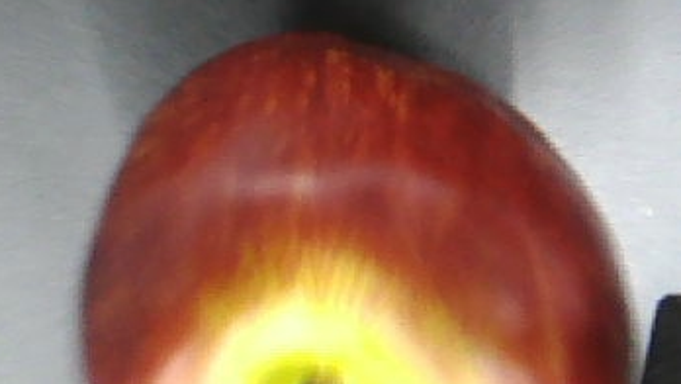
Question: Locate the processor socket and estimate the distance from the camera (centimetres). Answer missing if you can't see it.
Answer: missing

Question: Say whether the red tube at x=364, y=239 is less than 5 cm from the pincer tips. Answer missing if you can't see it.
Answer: missing

